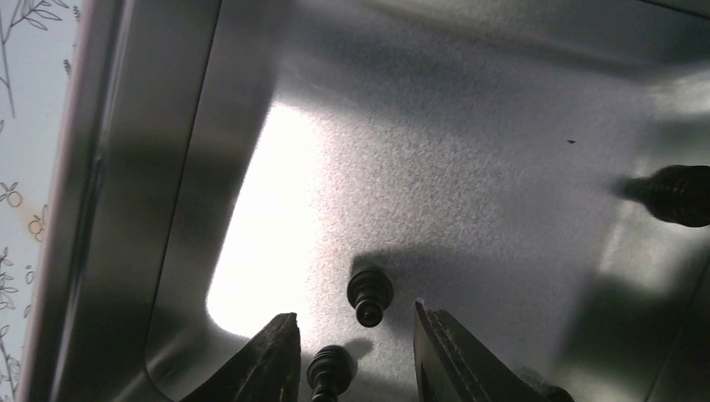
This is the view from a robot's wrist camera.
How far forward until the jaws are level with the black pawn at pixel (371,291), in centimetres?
2.0 cm
